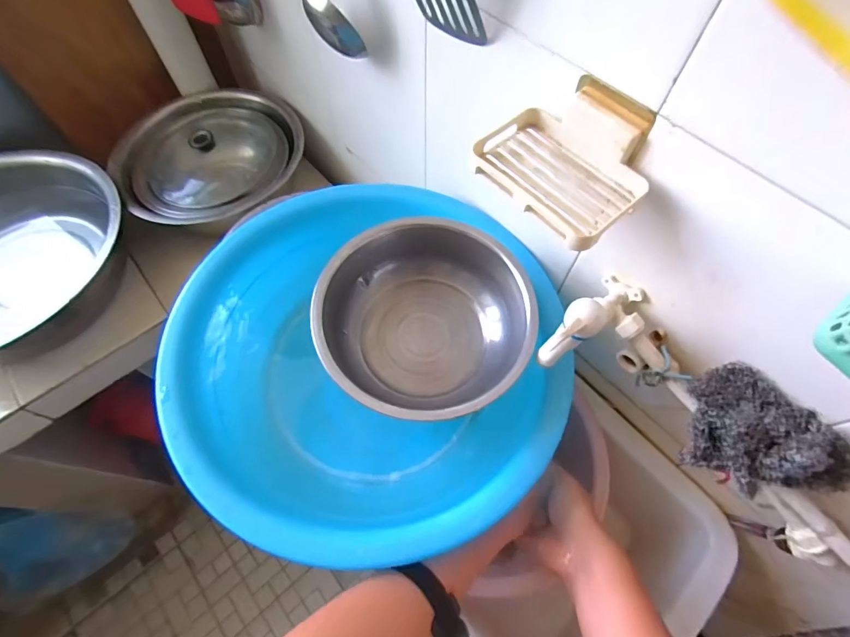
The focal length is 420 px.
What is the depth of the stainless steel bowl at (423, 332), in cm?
44.2
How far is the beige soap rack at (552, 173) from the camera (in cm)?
32.4
